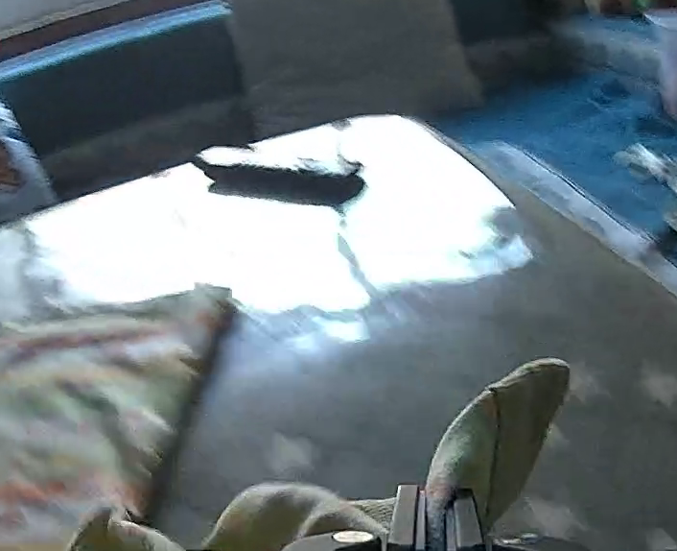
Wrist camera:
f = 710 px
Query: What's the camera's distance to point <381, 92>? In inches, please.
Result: roughly 73.3 inches
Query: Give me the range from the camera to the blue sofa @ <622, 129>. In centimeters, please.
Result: roughly 149.3 centimeters
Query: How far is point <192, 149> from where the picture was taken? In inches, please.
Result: roughly 74.8 inches
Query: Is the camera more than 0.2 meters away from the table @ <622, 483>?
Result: yes
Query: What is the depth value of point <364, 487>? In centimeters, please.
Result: roughly 26.9 centimeters
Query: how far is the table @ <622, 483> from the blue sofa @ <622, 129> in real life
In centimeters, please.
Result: roughly 142.0 centimeters
